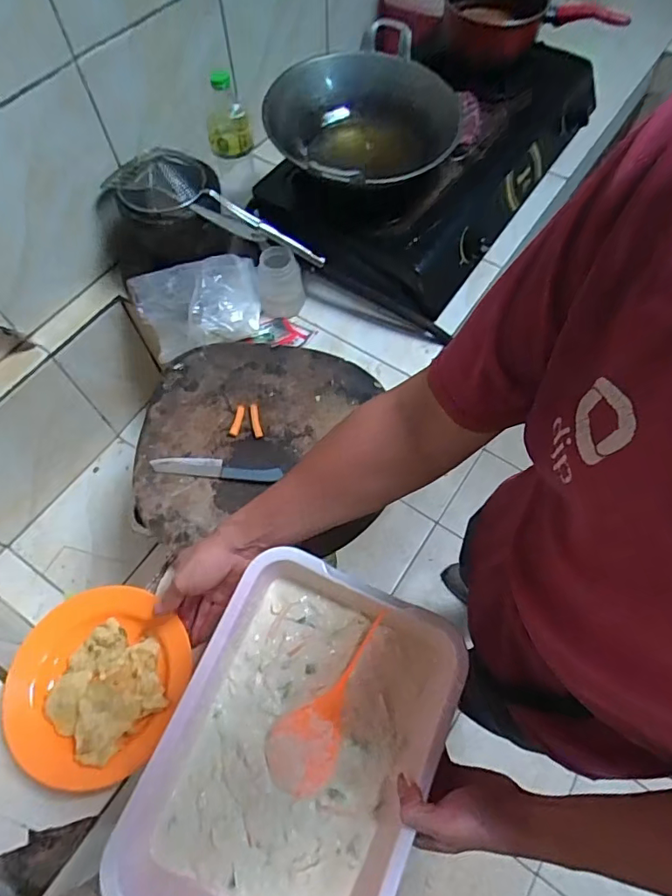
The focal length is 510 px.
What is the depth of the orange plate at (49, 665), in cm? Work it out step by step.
Edges: (98, 586), (97, 791)
True size ≈ 24.3 cm
Size in pixels = √((98 - 97)² + (791 - 586)²) = 205 px
Depth = focal length × true size / size in pixels = 510 × 24.3 / 205 = 60.5 cm
